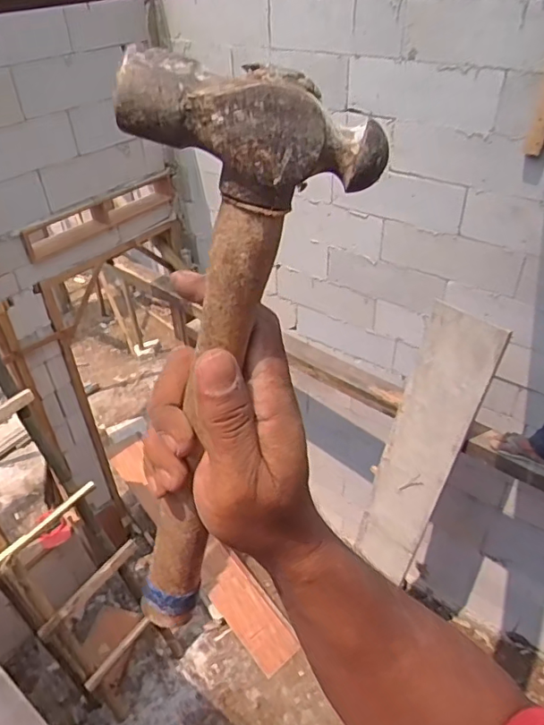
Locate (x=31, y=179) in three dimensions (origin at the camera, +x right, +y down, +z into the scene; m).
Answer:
(-1.107, -0.843, 2.456)

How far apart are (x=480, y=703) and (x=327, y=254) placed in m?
2.588

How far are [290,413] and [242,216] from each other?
100 millimetres

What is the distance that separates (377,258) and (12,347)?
6.111 ft

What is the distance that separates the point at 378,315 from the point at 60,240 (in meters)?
1.669

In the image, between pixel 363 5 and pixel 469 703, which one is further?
pixel 363 5

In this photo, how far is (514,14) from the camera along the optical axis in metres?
1.712

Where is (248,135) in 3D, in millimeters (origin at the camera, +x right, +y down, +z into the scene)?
(-8, -80, 188)

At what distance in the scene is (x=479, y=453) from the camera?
88.05 inches

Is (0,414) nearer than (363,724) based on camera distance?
No

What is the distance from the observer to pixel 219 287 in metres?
0.228

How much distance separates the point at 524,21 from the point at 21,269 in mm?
2304

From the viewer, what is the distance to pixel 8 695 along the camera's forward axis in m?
1.488

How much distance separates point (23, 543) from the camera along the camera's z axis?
251.1cm

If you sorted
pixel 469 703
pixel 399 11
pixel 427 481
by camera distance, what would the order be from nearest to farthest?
pixel 469 703 → pixel 399 11 → pixel 427 481

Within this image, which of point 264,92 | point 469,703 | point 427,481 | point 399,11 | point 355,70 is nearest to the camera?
point 264,92

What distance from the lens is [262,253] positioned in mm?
217

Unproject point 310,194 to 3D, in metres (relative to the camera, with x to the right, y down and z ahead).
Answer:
(0.186, -0.823, 2.613)

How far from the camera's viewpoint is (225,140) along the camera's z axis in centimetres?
19.0

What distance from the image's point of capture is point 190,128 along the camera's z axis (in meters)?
0.190

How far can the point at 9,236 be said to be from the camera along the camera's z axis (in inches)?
97.53

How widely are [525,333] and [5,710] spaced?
228.5 centimetres
